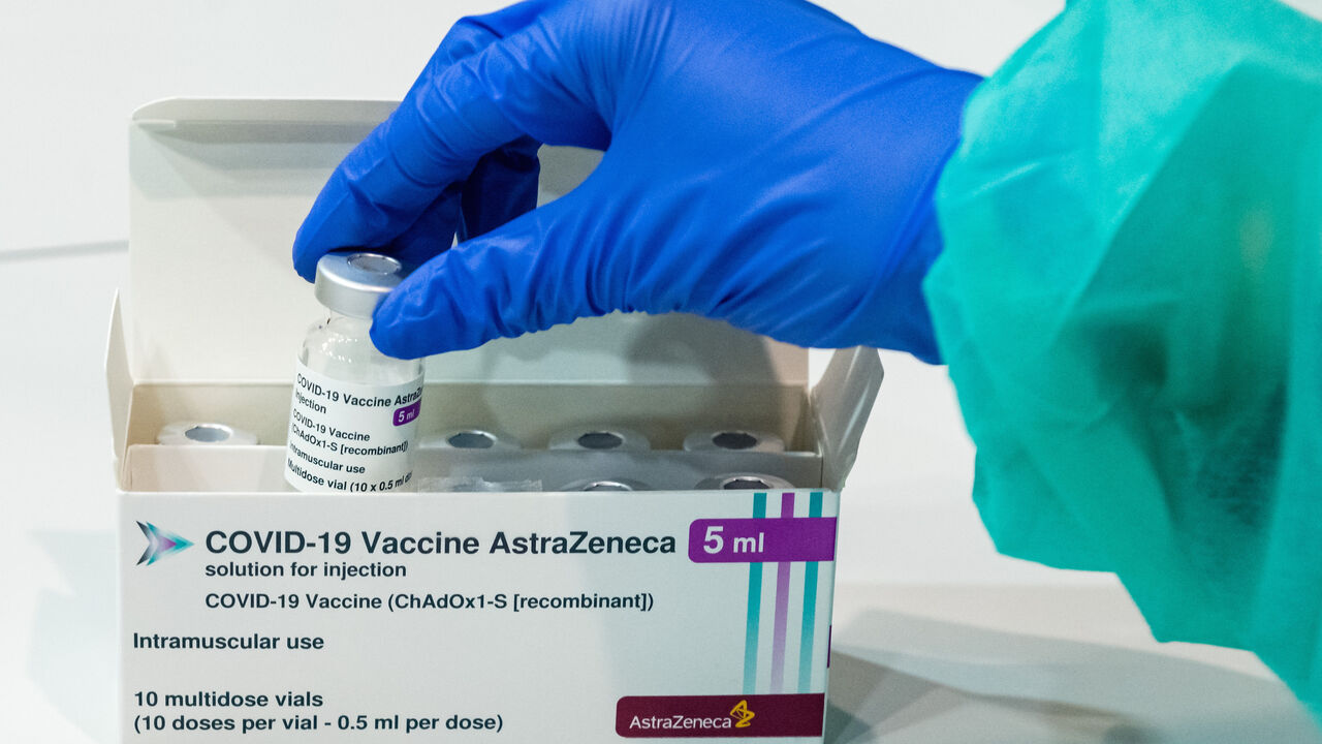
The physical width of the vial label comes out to 0.022 m.
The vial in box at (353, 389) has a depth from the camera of 0.358 m.
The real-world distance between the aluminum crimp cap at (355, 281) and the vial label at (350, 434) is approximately 0.028 m.
